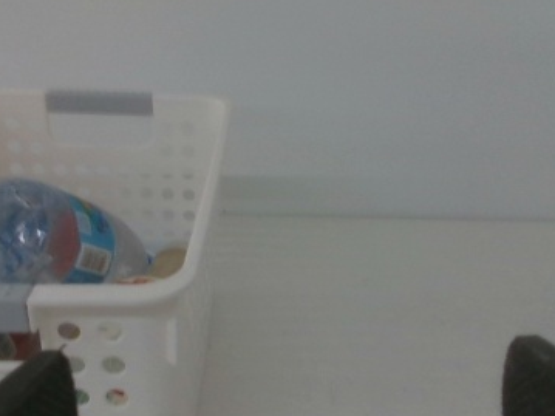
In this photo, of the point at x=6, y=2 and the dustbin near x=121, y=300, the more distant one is the point at x=6, y=2.
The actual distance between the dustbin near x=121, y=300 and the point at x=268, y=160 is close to 40 centimetres.
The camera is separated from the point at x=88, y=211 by 40 centimetres.
